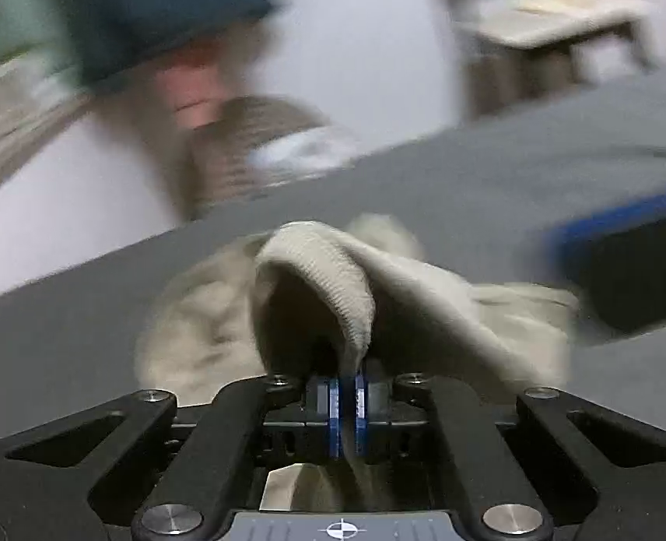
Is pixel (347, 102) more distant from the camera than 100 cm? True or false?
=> true
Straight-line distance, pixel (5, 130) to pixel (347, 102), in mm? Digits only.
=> 1024
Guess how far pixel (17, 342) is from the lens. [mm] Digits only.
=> 591
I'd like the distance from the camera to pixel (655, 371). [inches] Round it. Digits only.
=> 12
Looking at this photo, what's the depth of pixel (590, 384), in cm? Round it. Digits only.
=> 31
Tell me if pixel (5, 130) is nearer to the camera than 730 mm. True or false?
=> false
